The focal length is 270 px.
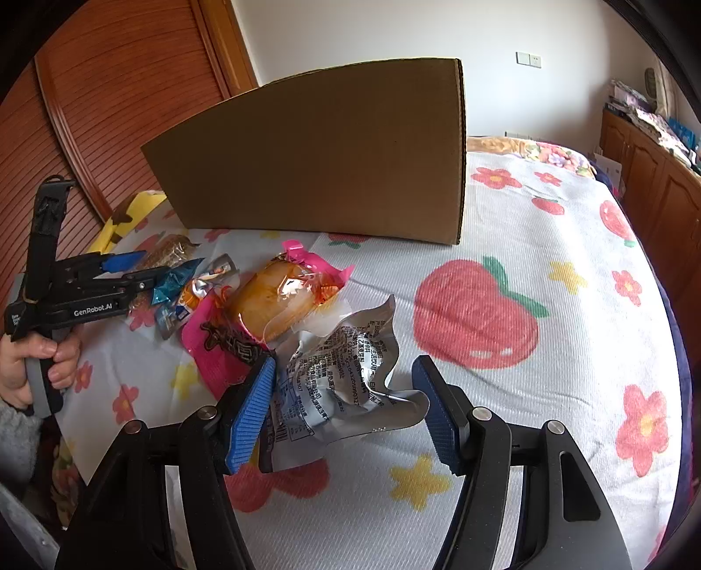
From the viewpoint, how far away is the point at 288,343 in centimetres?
12.5

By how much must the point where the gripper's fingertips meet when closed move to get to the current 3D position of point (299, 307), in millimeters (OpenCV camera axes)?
(-25, -27, 18)

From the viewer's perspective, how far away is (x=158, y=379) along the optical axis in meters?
0.148

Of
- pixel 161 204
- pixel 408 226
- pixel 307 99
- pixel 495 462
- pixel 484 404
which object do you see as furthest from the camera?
pixel 161 204

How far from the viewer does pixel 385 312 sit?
4.41 inches

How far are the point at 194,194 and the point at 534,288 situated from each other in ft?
0.993

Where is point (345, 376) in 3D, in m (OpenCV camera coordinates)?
(0.001, 0.031, 0.093)

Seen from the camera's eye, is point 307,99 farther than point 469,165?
No

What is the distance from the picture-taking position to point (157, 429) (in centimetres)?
6.4

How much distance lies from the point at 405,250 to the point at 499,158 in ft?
0.702

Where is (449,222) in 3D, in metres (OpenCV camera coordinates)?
(0.069, -0.044, 0.163)

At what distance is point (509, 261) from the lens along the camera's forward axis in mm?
157

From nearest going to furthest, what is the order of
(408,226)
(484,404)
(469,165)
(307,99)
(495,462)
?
(495,462), (484,404), (307,99), (408,226), (469,165)

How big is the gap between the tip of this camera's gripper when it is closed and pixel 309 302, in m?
0.042

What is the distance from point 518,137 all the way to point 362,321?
2019 millimetres

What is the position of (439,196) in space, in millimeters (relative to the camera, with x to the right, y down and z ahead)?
(59, -57, 151)

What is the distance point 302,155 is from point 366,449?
6.80 inches

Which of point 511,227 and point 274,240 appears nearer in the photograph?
point 511,227

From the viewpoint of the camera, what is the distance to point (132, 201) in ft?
1.750

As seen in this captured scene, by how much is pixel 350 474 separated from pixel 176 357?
138 millimetres

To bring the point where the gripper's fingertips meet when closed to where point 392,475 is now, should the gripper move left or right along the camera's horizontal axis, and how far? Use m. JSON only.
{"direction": "right", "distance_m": 0.020}

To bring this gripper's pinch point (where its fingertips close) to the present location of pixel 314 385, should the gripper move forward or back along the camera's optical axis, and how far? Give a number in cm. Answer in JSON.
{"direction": "back", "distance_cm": 3.2}

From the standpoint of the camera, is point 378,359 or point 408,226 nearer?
point 378,359

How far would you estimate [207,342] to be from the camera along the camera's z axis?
0.158 m

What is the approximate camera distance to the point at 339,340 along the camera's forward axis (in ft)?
0.348

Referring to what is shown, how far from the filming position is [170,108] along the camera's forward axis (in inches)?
25.44

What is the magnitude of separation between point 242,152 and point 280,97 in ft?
0.191
